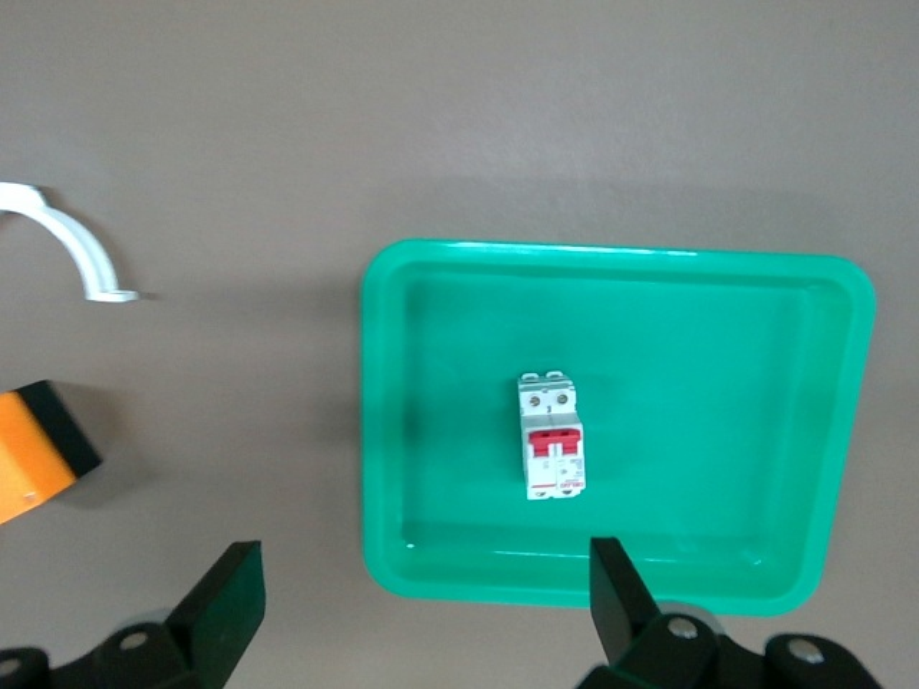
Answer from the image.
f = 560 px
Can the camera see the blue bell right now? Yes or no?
no
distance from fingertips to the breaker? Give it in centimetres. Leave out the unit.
19.1
